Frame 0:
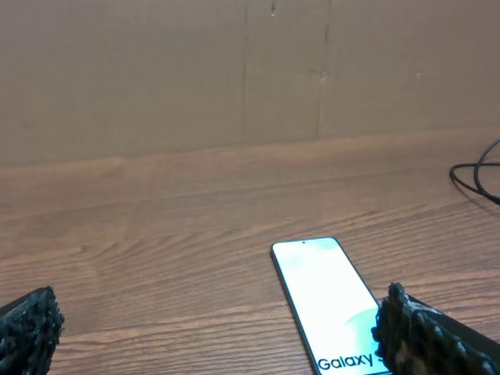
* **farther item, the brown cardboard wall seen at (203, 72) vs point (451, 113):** point (451, 113)
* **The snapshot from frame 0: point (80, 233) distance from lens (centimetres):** 39.6
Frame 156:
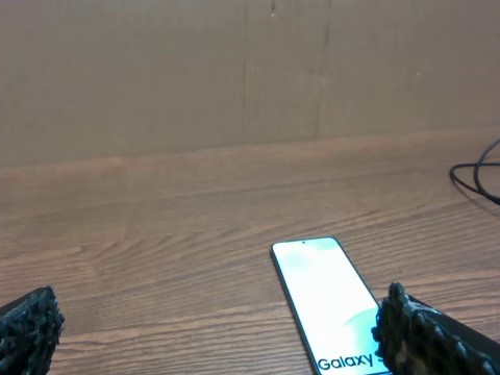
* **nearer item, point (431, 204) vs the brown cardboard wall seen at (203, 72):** point (431, 204)
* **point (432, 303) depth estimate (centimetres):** 32.0
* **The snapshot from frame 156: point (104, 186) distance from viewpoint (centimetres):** 49.6
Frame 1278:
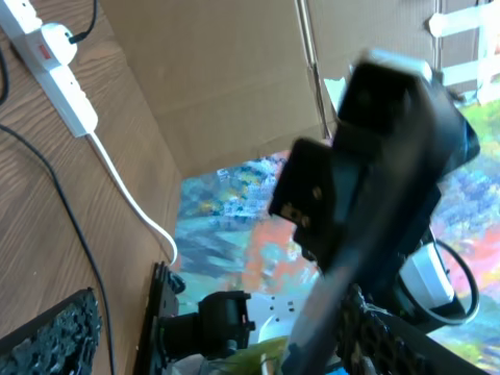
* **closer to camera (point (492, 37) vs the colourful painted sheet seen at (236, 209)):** point (492, 37)
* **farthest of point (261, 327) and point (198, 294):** point (198, 294)
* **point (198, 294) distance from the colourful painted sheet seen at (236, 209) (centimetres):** 42.8
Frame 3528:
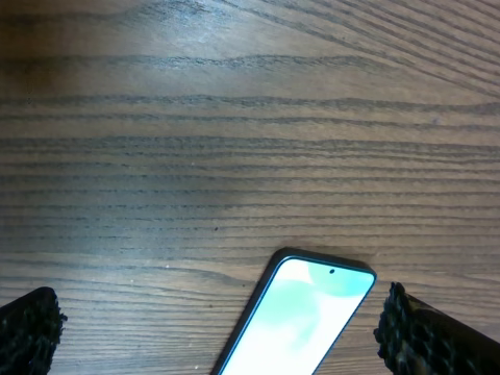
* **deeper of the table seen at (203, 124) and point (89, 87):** table seen at (203, 124)
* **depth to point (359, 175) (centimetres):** 19.1
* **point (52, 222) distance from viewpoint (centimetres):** 14.5
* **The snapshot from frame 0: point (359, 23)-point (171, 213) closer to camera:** point (171, 213)
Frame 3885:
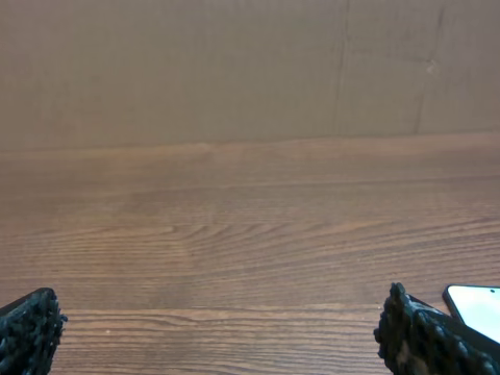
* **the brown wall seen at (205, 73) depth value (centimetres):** 56.2
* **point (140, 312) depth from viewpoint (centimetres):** 29.5
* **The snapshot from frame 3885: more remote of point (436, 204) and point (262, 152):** point (262, 152)
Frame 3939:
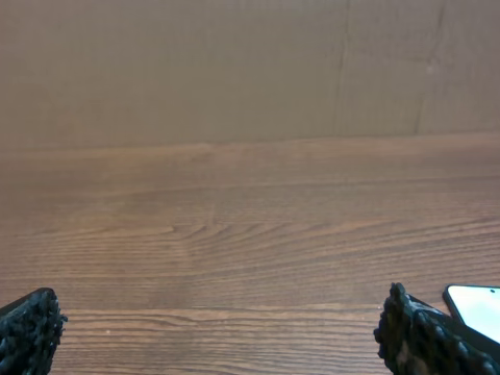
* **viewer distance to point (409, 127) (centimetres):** 62.3
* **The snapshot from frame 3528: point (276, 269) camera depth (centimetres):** 19.2
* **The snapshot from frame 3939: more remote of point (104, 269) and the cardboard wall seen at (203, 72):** cardboard wall seen at (203, 72)
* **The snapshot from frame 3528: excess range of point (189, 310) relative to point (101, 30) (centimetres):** 7.4
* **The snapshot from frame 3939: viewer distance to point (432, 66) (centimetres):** 57.3
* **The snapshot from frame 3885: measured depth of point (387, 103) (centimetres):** 60.1
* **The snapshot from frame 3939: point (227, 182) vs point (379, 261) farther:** point (227, 182)
